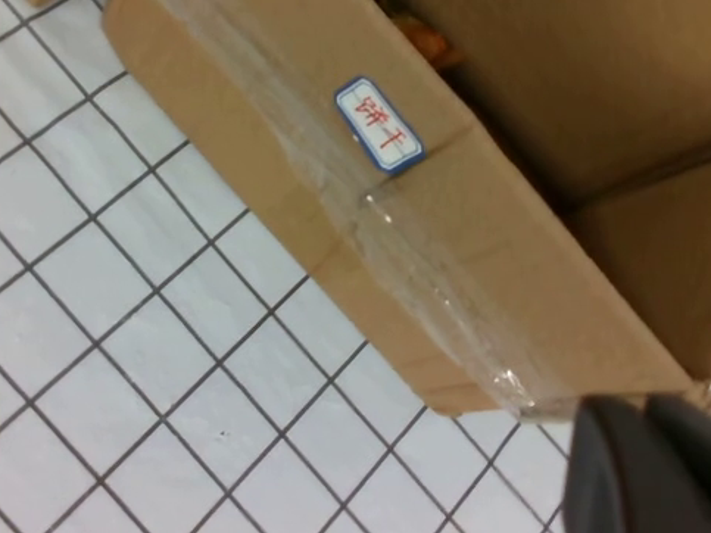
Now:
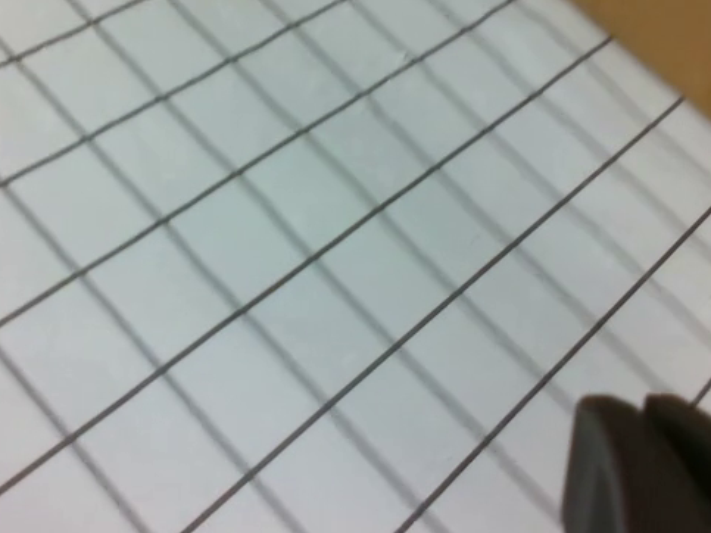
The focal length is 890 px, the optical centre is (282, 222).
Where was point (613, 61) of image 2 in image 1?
[184, 169]
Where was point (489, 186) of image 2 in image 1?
[17, 333]
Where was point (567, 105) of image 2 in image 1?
[122, 228]
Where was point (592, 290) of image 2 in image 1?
[105, 438]
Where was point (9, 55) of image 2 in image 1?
out of view
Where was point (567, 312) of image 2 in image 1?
[73, 466]
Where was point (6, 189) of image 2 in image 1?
out of view
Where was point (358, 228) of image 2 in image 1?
out of view
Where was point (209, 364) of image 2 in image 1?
out of view
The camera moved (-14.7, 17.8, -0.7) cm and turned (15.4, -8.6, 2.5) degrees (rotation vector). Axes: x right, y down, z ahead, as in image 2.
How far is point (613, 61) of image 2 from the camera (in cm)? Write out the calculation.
In image 1: (184, 169)
Lens distortion: small
Corrected for the turn = (184, 169) rotated by (-15.4, 8.6, -2.5) degrees = (321, 413)
Parallax in y = 413 − 61 = 352 px
Pixels from centre = 413 − 222 = 191 px
Depth = (focal length × move down − pixels from centre × move ahead) ÷ parallax = (890 × 17.8 − 191 × (-0.7)) ÷ 352 = (15842 − (-133.7)) ÷ 352 = 15975.7 ÷ 352 = 45.4 cm
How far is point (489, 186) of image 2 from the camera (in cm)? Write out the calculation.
In image 1: (17, 333)
Lens distortion: small
Corrected for the turn = (17, 333) rotated by (-15.4, 8.6, -2.5) degrees = (155, 592)
Parallax in y = 592 − 186 = 406 px
Pixels from centre = 592 − 222 = 370 px
Depth = (focal length × move down − pixels from centre × move ahead) ÷ parallax = (890 × 17.8 − 370 × (-0.7)) ÷ 406 = (15842 − (-259)) ÷ 406 = 16101 ÷ 406 = 39.7 cm
